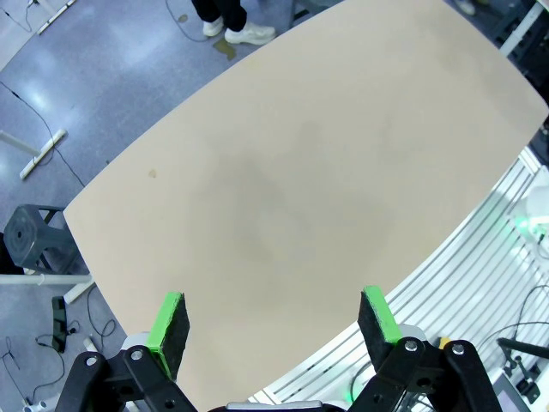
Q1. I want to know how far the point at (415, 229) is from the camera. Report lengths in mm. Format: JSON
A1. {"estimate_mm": 571}

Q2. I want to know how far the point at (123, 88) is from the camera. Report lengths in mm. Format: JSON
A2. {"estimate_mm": 1744}

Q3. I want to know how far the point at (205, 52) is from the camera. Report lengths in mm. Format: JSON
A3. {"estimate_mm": 1728}

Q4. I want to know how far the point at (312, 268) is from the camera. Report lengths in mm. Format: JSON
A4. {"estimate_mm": 578}

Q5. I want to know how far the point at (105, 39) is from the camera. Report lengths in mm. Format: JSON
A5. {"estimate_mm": 1859}

